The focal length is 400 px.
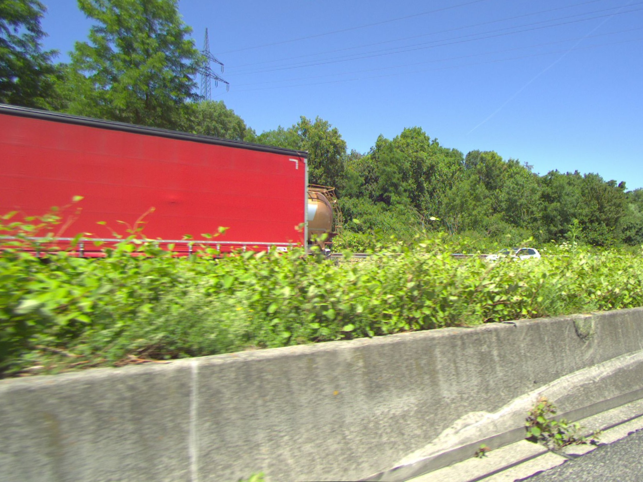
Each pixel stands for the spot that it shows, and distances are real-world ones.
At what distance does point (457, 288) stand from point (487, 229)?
42019 millimetres

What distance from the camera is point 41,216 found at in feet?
8.71

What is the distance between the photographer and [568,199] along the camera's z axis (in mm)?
45284

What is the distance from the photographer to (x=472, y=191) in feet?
149

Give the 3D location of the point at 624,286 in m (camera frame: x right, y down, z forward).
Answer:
(3.65, 0.52, 4.54)

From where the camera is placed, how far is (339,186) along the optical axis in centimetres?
1255

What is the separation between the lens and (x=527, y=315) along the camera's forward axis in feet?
12.2

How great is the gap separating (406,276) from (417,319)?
34 cm

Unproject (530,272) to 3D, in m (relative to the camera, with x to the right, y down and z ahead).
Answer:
(2.23, 0.32, 4.09)

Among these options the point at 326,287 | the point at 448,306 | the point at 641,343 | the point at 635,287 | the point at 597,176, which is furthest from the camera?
the point at 597,176

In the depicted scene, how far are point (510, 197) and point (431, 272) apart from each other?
53215mm

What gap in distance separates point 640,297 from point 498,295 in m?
2.85

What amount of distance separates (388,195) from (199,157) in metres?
44.8

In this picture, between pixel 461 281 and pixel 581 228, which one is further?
pixel 581 228

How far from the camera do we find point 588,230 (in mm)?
45150

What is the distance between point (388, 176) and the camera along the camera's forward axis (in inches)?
2297

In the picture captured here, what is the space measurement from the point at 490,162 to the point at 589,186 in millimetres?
30548

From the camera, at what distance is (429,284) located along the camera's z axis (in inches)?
124

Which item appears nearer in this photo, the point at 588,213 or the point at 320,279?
the point at 320,279

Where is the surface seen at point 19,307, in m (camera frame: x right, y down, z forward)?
(-1.46, 0.31, 2.02)

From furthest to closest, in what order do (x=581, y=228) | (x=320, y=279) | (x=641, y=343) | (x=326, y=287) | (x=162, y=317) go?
(x=581, y=228)
(x=641, y=343)
(x=326, y=287)
(x=320, y=279)
(x=162, y=317)

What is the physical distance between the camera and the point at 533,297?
379 cm
